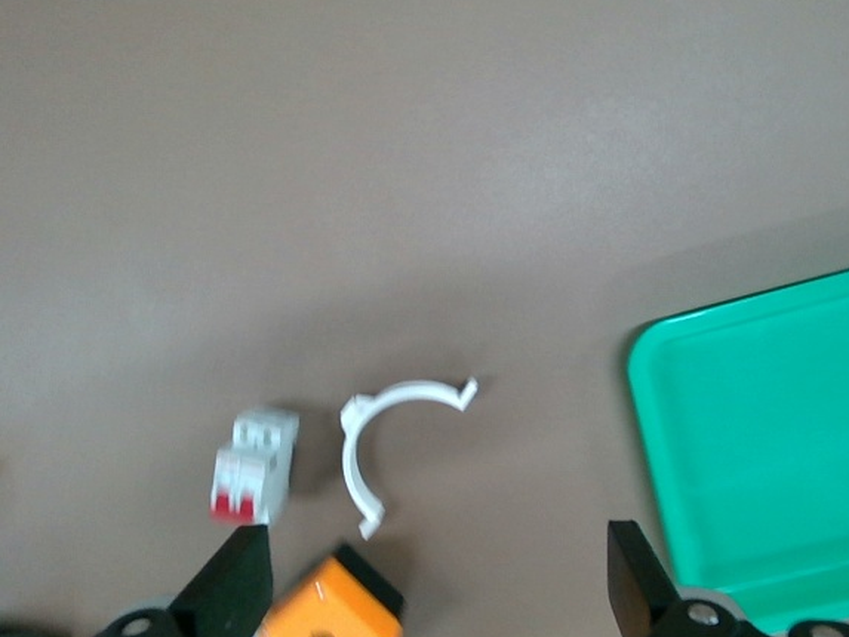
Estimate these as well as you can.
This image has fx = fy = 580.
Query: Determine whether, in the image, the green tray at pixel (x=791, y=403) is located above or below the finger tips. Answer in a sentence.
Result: The green tray at pixel (x=791, y=403) appears above the finger tips in the image.
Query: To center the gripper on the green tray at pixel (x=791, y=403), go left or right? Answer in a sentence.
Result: To bring the tool in line with the green tray at pixel (x=791, y=403), nudge it right.
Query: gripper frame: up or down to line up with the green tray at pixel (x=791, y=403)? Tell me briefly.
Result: You'd move down.
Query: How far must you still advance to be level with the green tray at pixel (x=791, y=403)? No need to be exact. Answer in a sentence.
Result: The gripper's remaining advance to be level with the green tray at pixel (x=791, y=403) is 272 mm.
